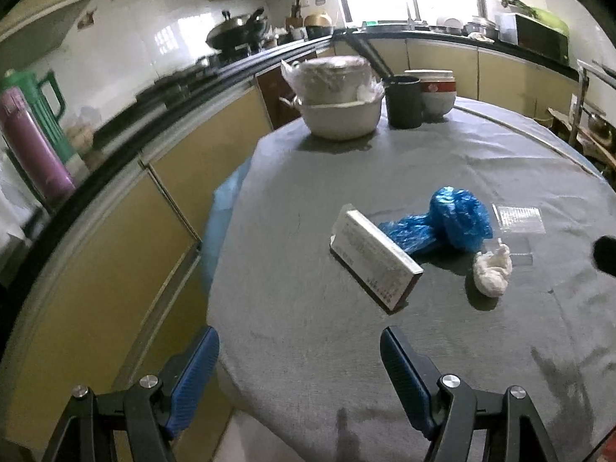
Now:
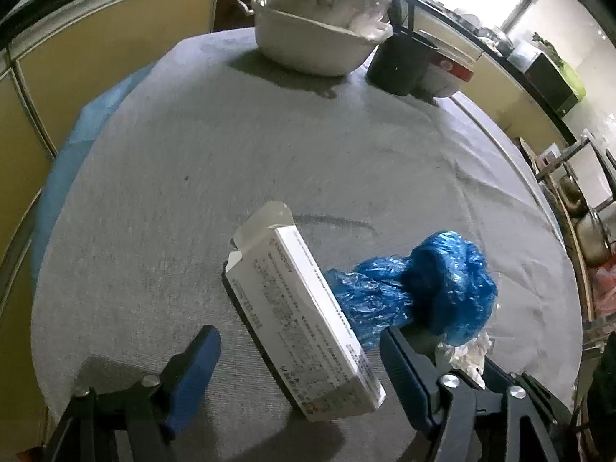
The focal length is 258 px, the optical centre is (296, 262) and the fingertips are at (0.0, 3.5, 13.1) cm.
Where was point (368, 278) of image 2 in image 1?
[403, 224]
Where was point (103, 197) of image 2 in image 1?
[251, 231]
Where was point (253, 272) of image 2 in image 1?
[342, 235]
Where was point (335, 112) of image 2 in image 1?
[374, 156]
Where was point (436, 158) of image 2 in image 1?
[449, 158]
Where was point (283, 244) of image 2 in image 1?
[352, 217]
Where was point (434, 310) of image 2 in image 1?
[446, 230]
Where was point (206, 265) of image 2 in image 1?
[320, 250]
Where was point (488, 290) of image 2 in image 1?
[473, 205]
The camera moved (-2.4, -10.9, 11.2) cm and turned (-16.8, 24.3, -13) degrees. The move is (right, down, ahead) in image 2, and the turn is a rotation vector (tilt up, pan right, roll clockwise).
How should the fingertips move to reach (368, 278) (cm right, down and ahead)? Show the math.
Same point in image 1: (403, 224)
Lens distortion: small
Without the rotation = (403, 224) rotated by (16.8, -24.3, 13) degrees = (306, 161)
Parallax in y = 161 - 278 = -117 px
Pixels from centre = 161 - 262 = -101 px
Depth = (focal length · move down - pixels from centre · move ahead) / parallax = (258 · (-10.9) - (-101) · 11.2) / (-117) = (-2812.2 - (-1131.2)) / (-117) = -1681 / (-117) = 14.4 cm
Right of the camera ≈ 4.2 cm
Down from the camera ≈ 0.9 cm
From the fingertips = (right, down, depth) - fingertips = (4.2, 0.9, 14.4) - (0.0, 3.5, 13.1) = (4.2, -2.6, 1.3) cm
Would closing now pinch that exact spot? no
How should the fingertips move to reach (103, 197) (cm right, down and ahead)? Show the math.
Same point in image 1: (251, 231)
Lens distortion: too large to triangulate
Depth ≈ 14.5 cm
Right of the camera ≈ -14.2 cm
Down from the camera ≈ -4.8 cm
From the fingertips = (right, down, depth) - fingertips = (-14.2, -4.8, 14.5) - (0.0, 3.5, 13.1) = (-14.2, -8.3, 1.4) cm
Would closing now pinch that exact spot? no
